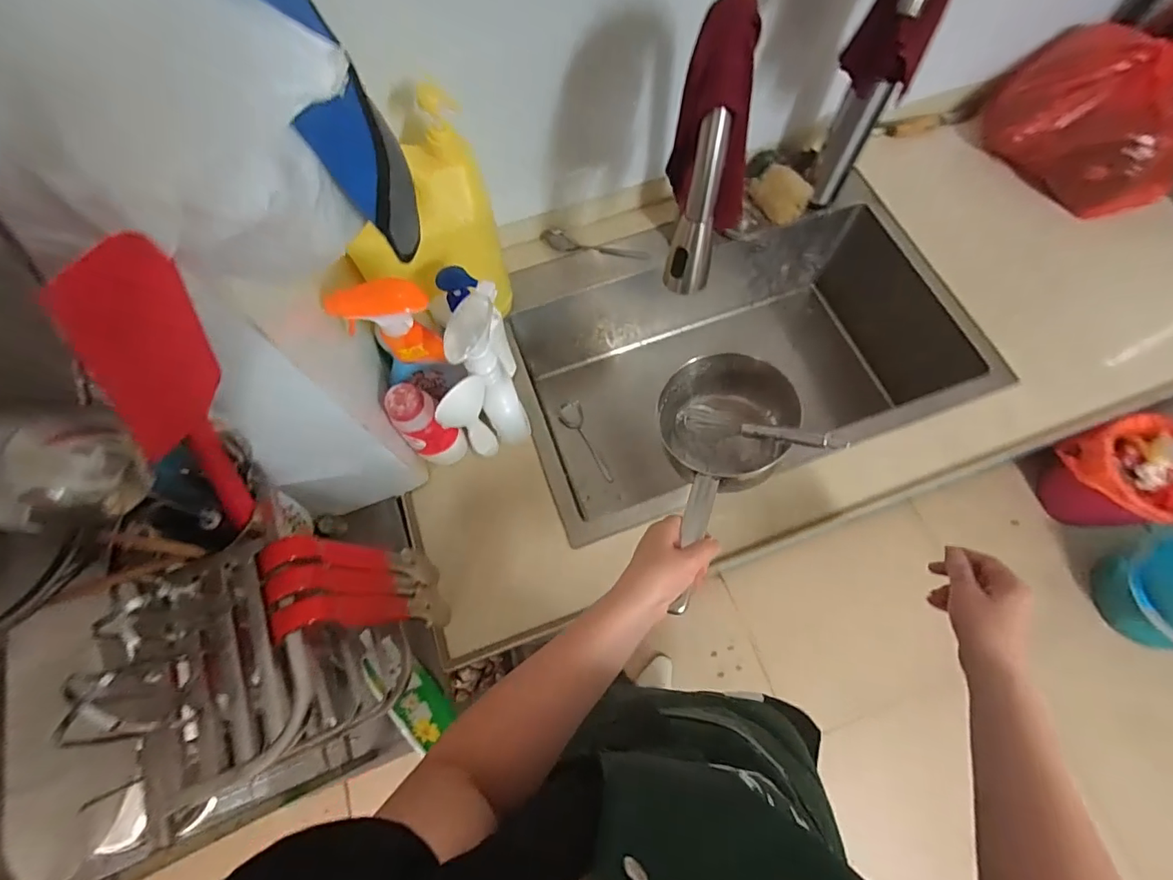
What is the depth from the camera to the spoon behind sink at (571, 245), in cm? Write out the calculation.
Edge pixels: (542, 231), (647, 259)
Real size across the view ≈ 18.1 cm
Apparent size = √((647 − 542)² + (259 − 231)²) = 109 px
Focal length ≈ 510 px
Depth = focal length × real size / apparent size = 510 × 18.1 / 109 = 84.7 cm
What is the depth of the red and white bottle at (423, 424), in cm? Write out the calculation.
Edge pixels: (390, 387), (455, 462)
Real size across the view ≈ 12.5 cm
Apparent size = √((455 − 390)² + (462 − 387)²) = 99 px
Depth = focal length × real size / apparent size = 510 × 12.5 / 99 = 64.4 cm
